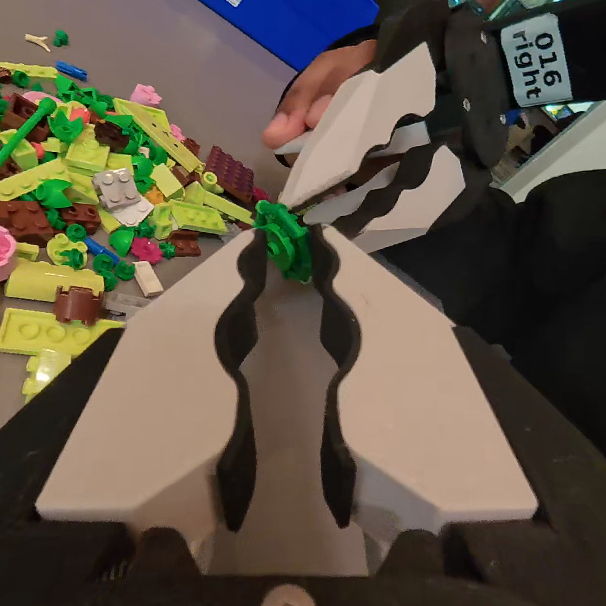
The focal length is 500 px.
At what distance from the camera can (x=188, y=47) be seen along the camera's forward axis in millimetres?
388

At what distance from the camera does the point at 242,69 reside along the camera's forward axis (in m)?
0.434

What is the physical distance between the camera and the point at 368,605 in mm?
53

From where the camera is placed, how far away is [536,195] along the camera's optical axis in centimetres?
42.6

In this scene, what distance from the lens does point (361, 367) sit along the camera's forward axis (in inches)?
3.41

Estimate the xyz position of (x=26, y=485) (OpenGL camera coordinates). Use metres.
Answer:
(-0.037, -0.024, -0.067)

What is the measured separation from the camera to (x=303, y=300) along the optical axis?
28.4 cm

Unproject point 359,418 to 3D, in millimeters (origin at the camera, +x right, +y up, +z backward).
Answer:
(9, -17, -78)

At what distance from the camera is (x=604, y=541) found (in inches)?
2.48

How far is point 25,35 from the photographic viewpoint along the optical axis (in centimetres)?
26.2

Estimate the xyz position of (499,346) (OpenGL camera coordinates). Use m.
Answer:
(0.171, -0.036, -0.438)

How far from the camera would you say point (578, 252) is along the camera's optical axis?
1.239ft
